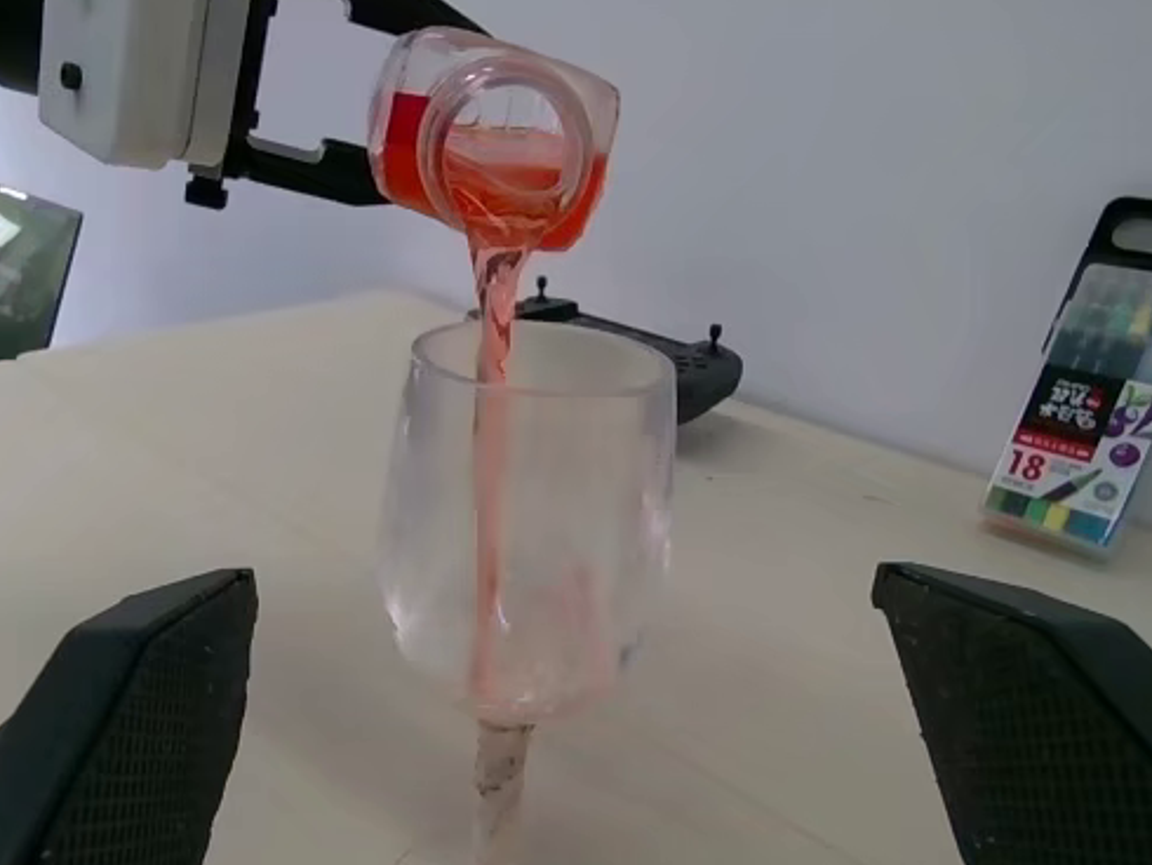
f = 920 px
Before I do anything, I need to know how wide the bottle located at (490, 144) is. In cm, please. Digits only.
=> 5.7
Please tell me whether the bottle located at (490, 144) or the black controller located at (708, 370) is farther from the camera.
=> black controller
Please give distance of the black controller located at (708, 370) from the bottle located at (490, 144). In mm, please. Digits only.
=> 404
